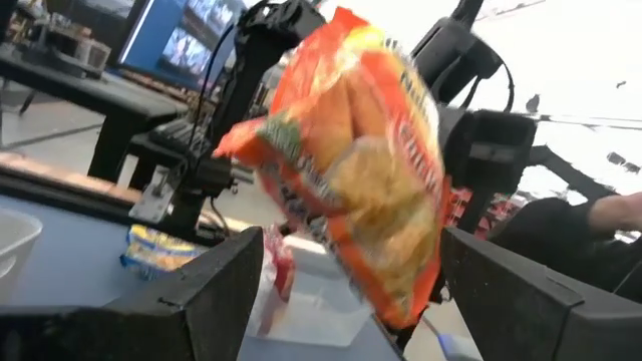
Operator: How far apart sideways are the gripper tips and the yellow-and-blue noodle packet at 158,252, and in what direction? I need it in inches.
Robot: It comes to 9.1 in to the left.
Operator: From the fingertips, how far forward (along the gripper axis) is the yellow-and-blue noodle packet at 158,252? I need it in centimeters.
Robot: 27.5 cm from the fingertips.
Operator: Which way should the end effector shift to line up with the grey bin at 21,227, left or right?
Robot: Going by the photo, left.
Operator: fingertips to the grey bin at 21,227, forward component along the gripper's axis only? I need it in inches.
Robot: Something like 7.0 in.
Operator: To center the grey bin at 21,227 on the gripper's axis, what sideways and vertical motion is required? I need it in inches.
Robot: You'd move 11.8 in to the left and 3.5 in down.
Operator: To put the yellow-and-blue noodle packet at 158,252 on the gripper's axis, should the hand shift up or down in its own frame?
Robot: Go down.
